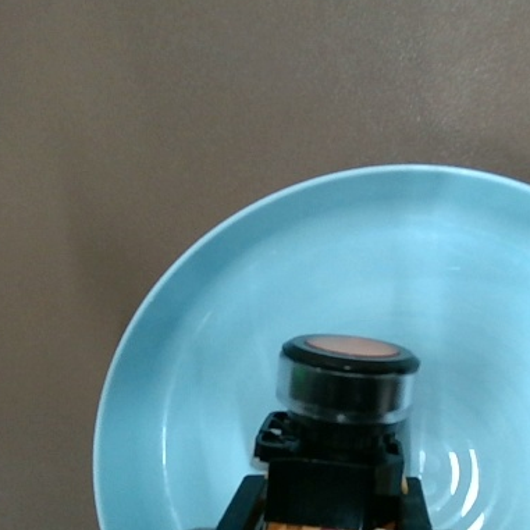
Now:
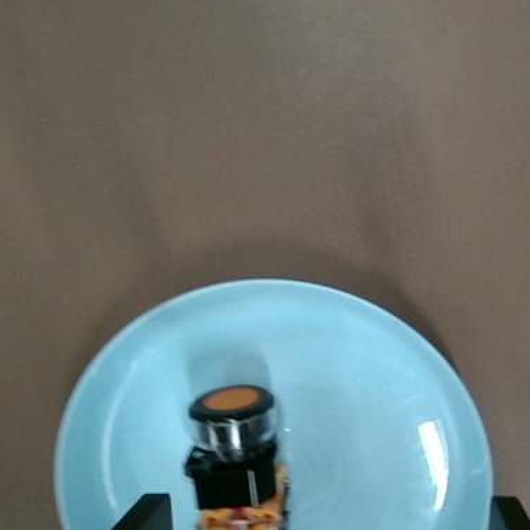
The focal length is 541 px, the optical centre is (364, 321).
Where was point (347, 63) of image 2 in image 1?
out of view
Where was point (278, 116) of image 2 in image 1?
out of view
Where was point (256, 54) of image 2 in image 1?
out of view
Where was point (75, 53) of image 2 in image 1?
out of view
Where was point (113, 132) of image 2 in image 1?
out of view
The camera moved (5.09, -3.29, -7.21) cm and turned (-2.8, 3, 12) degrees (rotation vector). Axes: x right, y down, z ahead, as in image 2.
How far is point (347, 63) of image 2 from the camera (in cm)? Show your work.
Same point in image 1: out of view, so can't triangulate
Estimated depth ~ 21.4 cm
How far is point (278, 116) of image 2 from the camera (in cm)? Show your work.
Same point in image 1: out of view, so can't triangulate
Estimated depth ~ 21.8 cm
